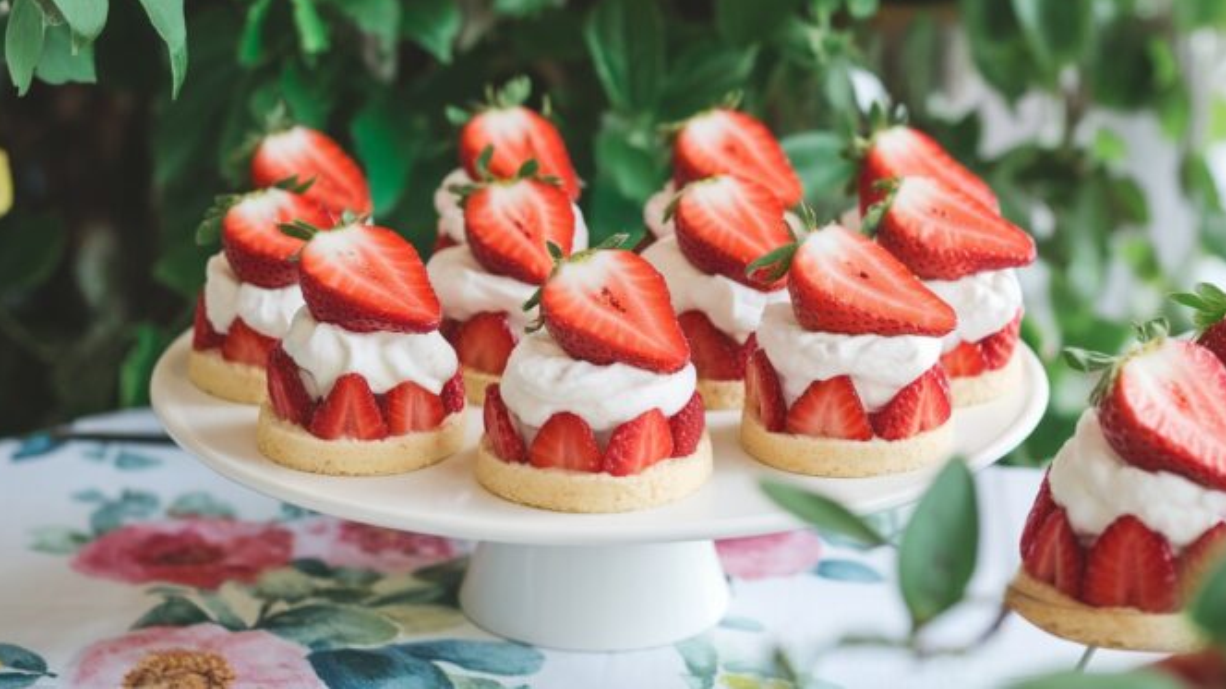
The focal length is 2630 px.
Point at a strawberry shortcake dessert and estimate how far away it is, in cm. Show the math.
Pixel: (597, 396)
Edge pixels: (575, 510), (625, 250)
Apparent size = sqrt((625 - 575)**2 + (510 - 250)**2) = 265 px
Real size ~ 7.3 cm
Distance from the camera = focal length * real size / apparent size = 2630 * 7.3 / 265 = 72.4 cm
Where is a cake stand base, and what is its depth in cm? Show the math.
Pixel: (595, 593)
Edge pixels: (460, 593), (728, 593)
Apparent size = 728 - 460 = 268 px
Real size ~ 7.9 cm
Distance from the camera = focal length * real size / apparent size = 2630 * 7.9 / 268 = 77.5 cm
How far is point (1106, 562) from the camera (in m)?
0.67
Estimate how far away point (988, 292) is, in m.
0.81
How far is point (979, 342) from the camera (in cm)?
81.2
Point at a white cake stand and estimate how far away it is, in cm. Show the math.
Pixel: (573, 549)
Edge pixels: (174, 438), (1023, 438)
Apparent size = 1023 - 174 = 849 px
Real size ~ 25.0 cm
Distance from the camera = focal length * real size / apparent size = 2630 * 25.0 / 849 = 77.4 cm
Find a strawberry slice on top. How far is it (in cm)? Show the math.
Pixel: (946, 231)
Edge pixels: (868, 211), (1033, 259)
Apparent size = sqrt((1033 - 868)**2 + (259 - 211)**2) = 172 px
Real size ~ 5.2 cm
Distance from the camera = focal length * real size / apparent size = 2630 * 5.2 / 172 = 79.5 cm
